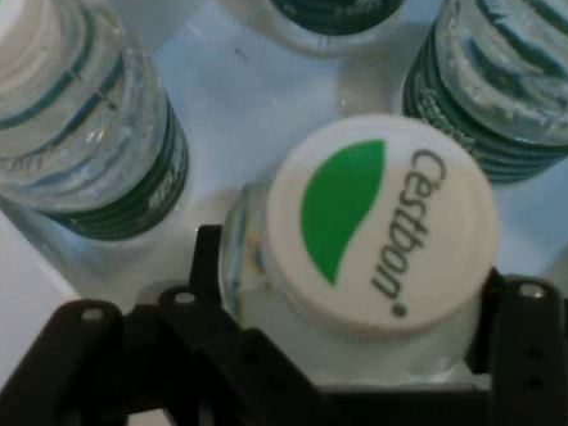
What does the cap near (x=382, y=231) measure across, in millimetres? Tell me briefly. A grasp on the cap near (x=382, y=231) requires a jaw opening of about 40 millimetres.
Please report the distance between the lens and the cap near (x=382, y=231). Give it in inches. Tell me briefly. The camera is separated from the cap near (x=382, y=231) by 5 inches.
